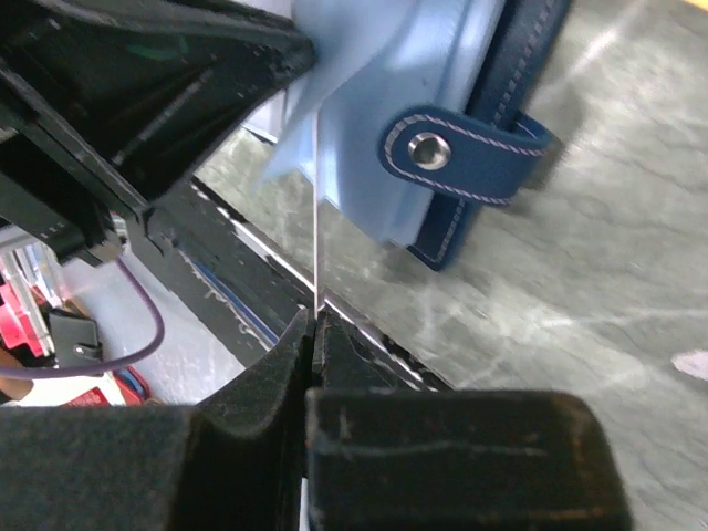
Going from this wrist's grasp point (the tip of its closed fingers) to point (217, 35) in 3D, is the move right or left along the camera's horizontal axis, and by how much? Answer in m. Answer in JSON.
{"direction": "left", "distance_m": 0.030}

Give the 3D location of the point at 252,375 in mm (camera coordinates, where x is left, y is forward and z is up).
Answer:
(20, 94, -22)

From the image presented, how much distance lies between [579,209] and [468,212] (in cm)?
3.3

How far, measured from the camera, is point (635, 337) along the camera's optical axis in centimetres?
13.6

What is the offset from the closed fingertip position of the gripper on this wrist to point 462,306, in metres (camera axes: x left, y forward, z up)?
(-0.050, 0.028, 0.003)

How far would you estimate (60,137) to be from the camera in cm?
12.3

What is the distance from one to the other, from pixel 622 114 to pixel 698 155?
0.019 metres

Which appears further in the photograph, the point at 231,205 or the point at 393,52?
the point at 231,205

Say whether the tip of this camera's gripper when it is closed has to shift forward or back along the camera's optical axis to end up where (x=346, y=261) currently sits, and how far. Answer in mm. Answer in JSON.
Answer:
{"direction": "forward", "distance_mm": 66}

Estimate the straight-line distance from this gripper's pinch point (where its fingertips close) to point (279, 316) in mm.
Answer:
134

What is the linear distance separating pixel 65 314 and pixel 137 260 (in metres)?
0.377

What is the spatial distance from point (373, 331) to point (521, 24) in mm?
139

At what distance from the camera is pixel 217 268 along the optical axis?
30.9 centimetres

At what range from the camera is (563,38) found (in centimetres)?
11.8

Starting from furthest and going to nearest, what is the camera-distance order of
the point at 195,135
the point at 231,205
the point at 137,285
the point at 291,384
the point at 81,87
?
1. the point at 137,285
2. the point at 231,205
3. the point at 195,135
4. the point at 81,87
5. the point at 291,384

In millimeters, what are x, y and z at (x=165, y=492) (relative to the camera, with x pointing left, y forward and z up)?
(12, 30, -14)

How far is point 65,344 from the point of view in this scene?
0.719 metres

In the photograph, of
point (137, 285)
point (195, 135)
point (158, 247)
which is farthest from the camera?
point (137, 285)

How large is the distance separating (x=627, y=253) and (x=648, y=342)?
0.026 metres

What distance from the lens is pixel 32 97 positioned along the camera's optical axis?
112mm

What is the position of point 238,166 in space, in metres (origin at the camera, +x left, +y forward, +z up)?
(0.060, 0.247, 0.051)

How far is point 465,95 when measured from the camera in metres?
0.131

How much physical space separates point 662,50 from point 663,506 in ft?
0.437

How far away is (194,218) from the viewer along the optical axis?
30.7cm

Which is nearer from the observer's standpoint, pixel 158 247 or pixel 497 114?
pixel 497 114

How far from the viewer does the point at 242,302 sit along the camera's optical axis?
0.305 m
